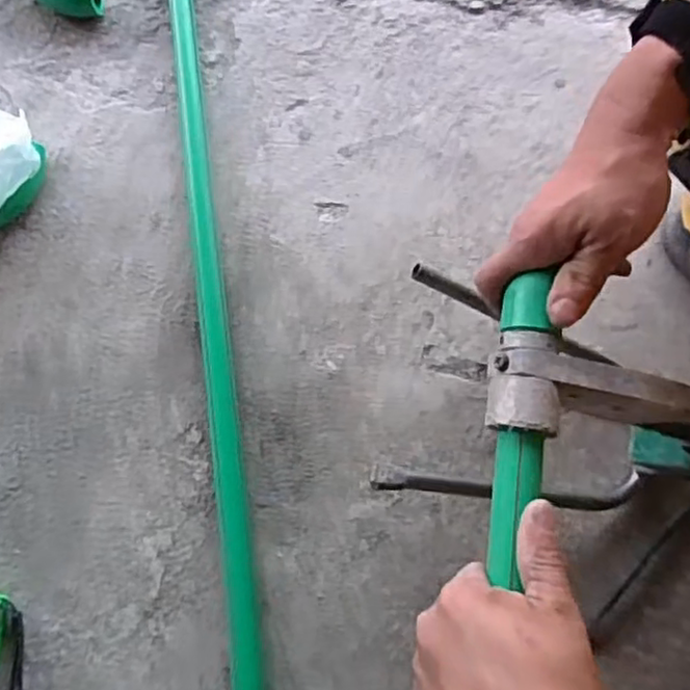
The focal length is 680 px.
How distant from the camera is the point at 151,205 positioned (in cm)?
63.5

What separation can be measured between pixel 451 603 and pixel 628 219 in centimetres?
21.8

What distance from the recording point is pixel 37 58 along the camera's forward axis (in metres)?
0.670

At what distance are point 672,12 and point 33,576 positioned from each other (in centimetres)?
60.0

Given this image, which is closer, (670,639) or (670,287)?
(670,639)

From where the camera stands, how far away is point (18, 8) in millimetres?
683

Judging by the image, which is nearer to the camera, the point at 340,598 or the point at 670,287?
the point at 340,598

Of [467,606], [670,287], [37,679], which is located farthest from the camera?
[670,287]

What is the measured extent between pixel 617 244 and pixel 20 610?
1.729 ft

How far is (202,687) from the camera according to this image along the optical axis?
54.8 cm

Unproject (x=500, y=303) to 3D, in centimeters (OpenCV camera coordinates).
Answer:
(9.1, -2.6, 40.9)

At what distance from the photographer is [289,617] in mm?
560

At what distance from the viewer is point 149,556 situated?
0.570 meters

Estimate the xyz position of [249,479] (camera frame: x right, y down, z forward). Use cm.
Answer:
(-8.4, 11.4, 58.6)

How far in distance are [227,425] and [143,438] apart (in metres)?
0.074

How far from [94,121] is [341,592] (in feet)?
1.652

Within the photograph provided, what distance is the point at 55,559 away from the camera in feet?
1.857

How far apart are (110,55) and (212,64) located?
0.355 feet

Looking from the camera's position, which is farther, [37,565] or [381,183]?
[381,183]

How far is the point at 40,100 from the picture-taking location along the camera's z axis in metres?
0.661

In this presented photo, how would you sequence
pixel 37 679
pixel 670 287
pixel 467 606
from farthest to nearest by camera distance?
1. pixel 670 287
2. pixel 37 679
3. pixel 467 606

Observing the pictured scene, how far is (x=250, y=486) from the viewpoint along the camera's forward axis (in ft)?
1.918

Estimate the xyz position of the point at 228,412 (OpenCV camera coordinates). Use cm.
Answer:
(-10.5, 5.7, 59.6)
